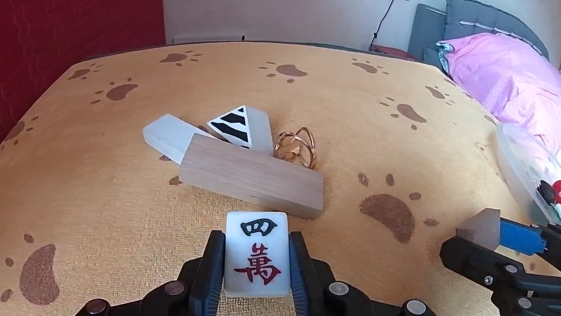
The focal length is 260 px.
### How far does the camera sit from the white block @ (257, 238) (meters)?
The white block @ (257, 238) sits about 0.115 m away.

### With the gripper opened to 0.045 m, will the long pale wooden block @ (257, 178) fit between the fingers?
yes

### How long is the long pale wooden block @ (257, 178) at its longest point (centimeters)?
My estimate is 8.9 cm.

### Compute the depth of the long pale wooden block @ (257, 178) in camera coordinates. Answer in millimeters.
Maybe 157 mm.

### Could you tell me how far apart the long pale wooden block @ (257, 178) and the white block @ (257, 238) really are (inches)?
About 1.9 in.

